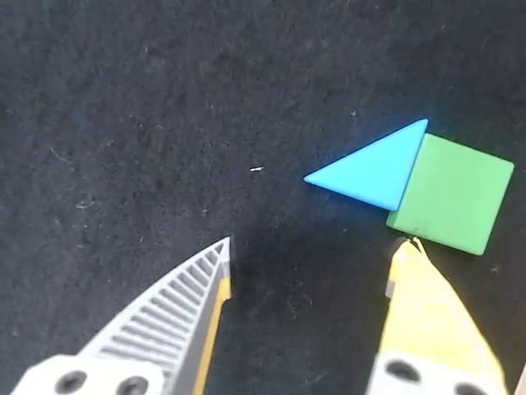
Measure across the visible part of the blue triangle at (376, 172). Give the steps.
True span ~ 2.4 cm
Edge pixels: (364, 147), (395, 209)
Span in the image = sqrt((395 - 364)**2 + (209 - 147)**2) = 69 px
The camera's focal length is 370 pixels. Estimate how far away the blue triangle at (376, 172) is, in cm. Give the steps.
Depth = focal length * true span / span in the image = 370 * 2.4 / 69 = 12.9 cm
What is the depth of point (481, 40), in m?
0.136
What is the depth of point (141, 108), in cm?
13.1
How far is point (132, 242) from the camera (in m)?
0.134
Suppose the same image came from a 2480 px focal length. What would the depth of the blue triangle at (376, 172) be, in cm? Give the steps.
Depth = focal length * true span / span in the image = 2480 * 2.4 / 69 = 86.3 cm
